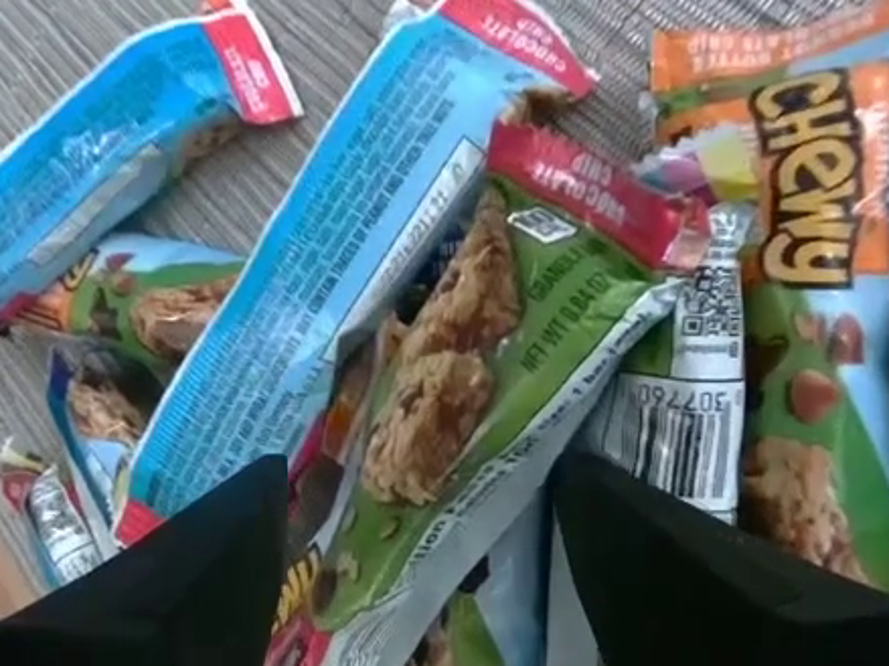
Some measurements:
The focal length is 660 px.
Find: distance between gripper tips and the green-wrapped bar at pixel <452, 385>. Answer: 17 millimeters
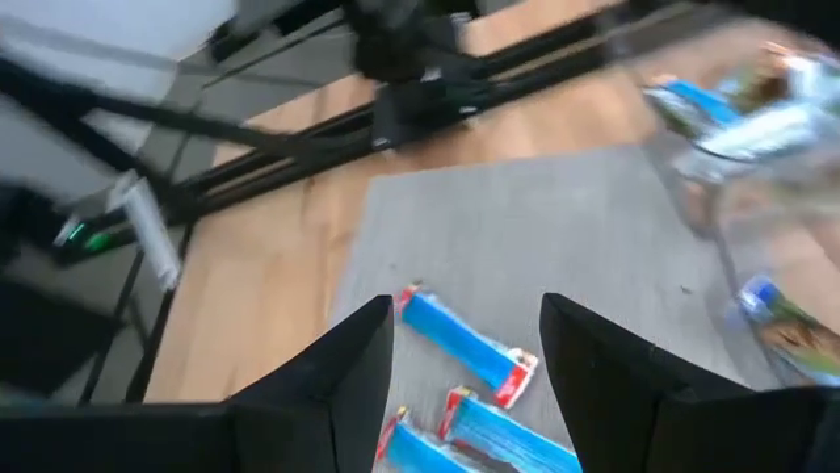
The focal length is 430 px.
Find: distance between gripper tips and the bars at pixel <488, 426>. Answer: 219 millimeters
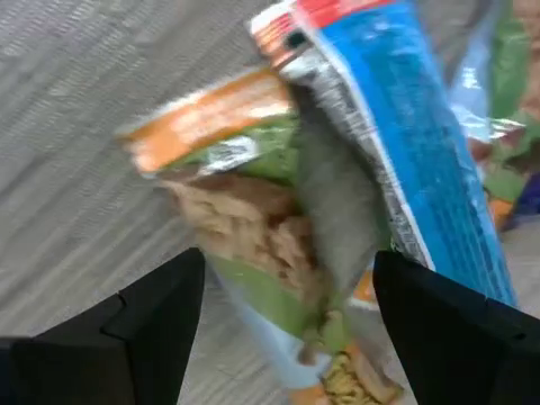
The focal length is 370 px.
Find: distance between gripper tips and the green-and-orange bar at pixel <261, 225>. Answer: 26 millimeters
